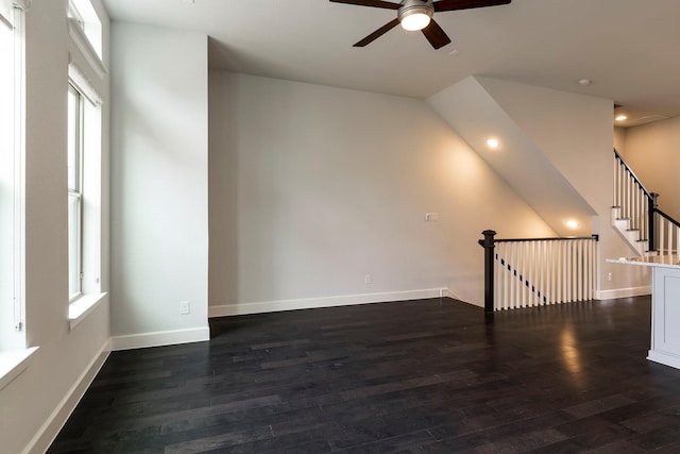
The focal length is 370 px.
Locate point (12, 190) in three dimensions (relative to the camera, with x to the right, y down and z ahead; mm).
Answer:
(-1475, -163, 1661)

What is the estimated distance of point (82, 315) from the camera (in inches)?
98.0

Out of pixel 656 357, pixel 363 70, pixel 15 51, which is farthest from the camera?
pixel 363 70

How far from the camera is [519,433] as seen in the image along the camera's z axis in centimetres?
207

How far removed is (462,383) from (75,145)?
3428 mm

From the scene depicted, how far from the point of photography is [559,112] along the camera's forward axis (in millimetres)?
5230

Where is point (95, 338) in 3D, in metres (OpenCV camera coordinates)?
(-1.95, 0.89, 2.94)

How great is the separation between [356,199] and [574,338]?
9.90ft

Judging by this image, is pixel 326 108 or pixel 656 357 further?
pixel 326 108

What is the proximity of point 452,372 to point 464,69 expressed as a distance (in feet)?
11.5

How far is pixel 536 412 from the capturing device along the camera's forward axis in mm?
2293

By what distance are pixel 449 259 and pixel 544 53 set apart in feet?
10.0

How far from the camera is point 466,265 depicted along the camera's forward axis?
5953 millimetres

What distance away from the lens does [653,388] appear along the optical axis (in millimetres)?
2631

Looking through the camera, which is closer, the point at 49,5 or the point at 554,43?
the point at 49,5

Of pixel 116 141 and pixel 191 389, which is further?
pixel 116 141

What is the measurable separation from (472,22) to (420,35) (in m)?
0.49

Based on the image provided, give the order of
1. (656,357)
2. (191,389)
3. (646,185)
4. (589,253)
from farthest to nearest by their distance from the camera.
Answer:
(646,185), (589,253), (656,357), (191,389)

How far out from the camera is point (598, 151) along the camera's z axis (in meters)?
5.49

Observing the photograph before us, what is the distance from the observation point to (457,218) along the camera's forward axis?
5.89m

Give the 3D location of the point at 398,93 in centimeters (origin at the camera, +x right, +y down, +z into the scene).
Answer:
(86, -194, 536)

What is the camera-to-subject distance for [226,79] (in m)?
4.59

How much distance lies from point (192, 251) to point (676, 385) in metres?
4.12
